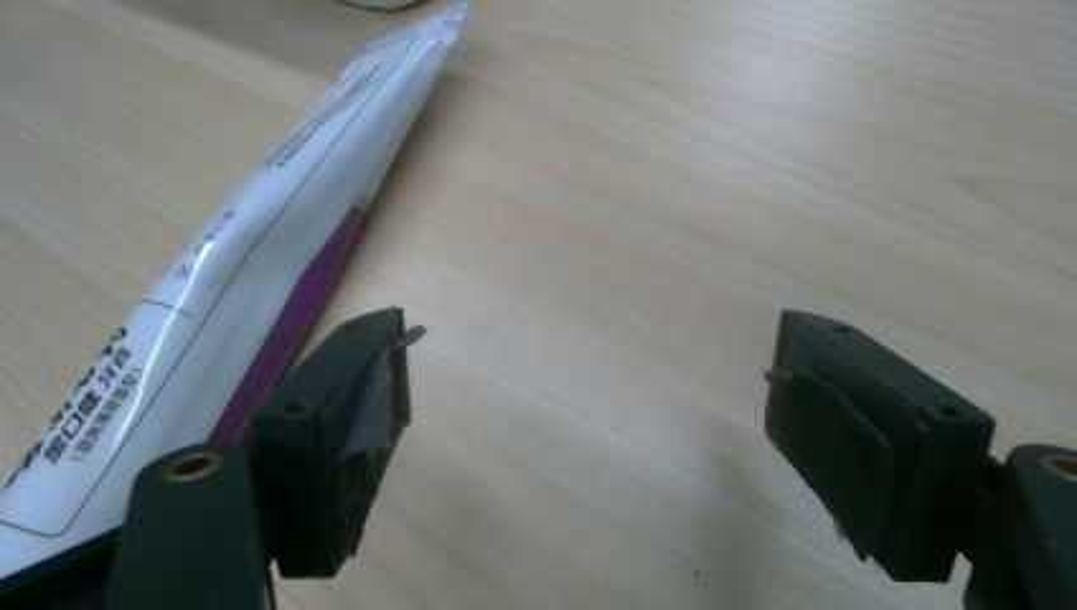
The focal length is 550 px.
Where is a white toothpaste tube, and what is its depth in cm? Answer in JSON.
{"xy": [176, 382], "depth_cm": 11.1}
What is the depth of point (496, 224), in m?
0.161
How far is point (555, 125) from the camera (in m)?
0.178
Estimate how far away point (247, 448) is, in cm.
6.5
